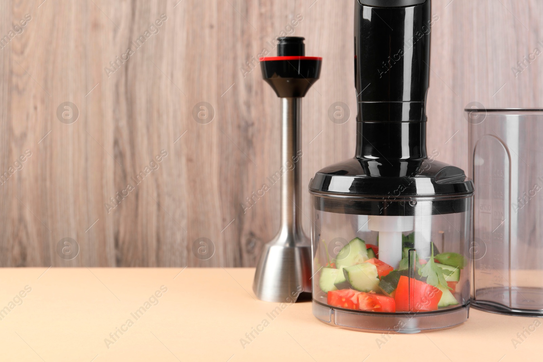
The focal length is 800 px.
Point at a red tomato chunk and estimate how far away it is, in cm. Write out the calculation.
Location: (361, 301)
Opposite edges: (328, 296), (395, 305)
Size in the image = √((395 − 328)² + (305 − 296)²) = 68 px
Actual size ≈ 5.0 cm
Depth = focal length × actual size ÷ size in the image = 800 × 5.0 ÷ 68 = 58.8 cm
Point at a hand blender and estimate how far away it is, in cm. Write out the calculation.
Location: (292, 236)
Opposite edges: (283, 299), (294, 37)
Size in the image = √((294 − 283)² + (299 − 37)²) = 262 px
Actual size ≈ 22.3 cm
Depth = focal length × actual size ÷ size in the image = 800 × 22.3 ÷ 262 = 68.1 cm
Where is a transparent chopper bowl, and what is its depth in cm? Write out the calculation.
Location: (392, 241)
Opposite edges: (313, 260), (468, 255)
Size in the image = √((468 − 313)² + (260 − 255)²) = 155 px
Actual size ≈ 11.5 cm
Depth = focal length × actual size ÷ size in the image = 800 × 11.5 ÷ 155 = 59.4 cm
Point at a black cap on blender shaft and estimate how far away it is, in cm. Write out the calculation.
Location: (290, 68)
Opposite edges: (290, 97), (291, 36)
Size in the image = √((291 − 290)² + (97 − 36)²) = 61 px
Actual size ≈ 5.1 cm
Depth = focal length × actual size ÷ size in the image = 800 × 5.1 ÷ 61 = 66.9 cm
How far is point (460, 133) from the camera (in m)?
0.825
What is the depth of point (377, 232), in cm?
59.1
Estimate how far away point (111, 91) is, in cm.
82.6
